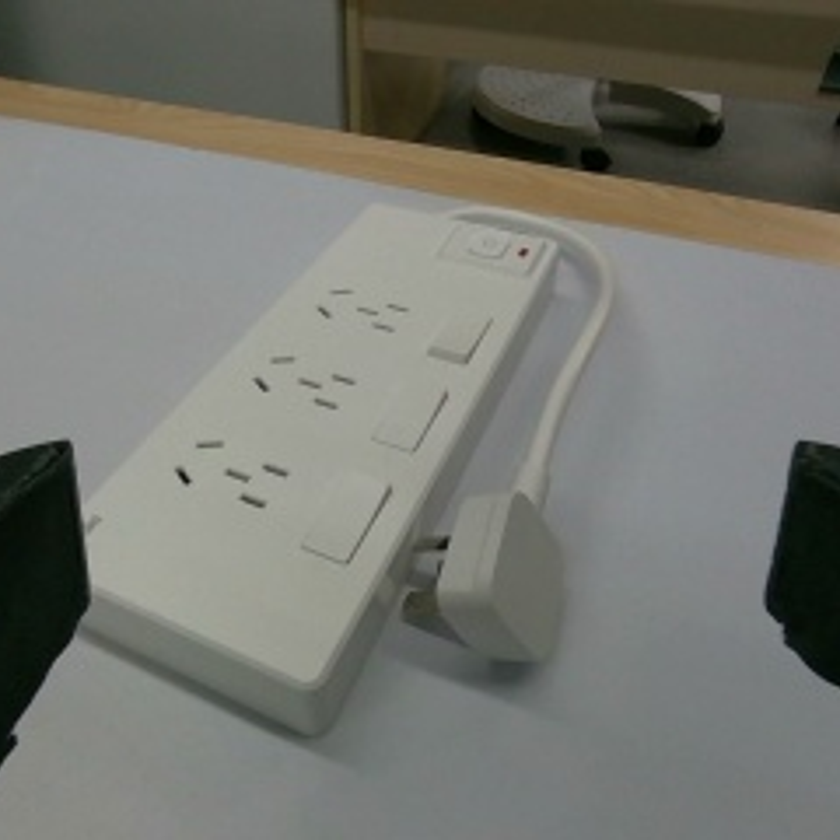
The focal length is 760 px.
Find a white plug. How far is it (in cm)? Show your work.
Pixel: (495, 603)
Endpoints: (470, 645), (532, 505)
Span in pixels = sqrt((532 - 470)**2 + (645 - 505)**2) = 153 px
Actual span ~ 3.9 cm
Distance from the camera = focal length * actual span / span in pixels = 760 * 3.9 / 153 = 19.4 cm
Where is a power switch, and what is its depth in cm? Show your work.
Pixel: (355, 495)
Endpoints: (318, 502), (368, 527)
Span in pixels = sqrt((368 - 318)**2 + (527 - 502)**2) = 56 px
Actual span ~ 1.6 cm
Distance from the camera = focal length * actual span / span in pixels = 760 * 1.6 / 56 = 21.7 cm
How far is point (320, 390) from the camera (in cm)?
24.5
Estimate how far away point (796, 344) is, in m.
0.30
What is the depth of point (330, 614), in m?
0.19
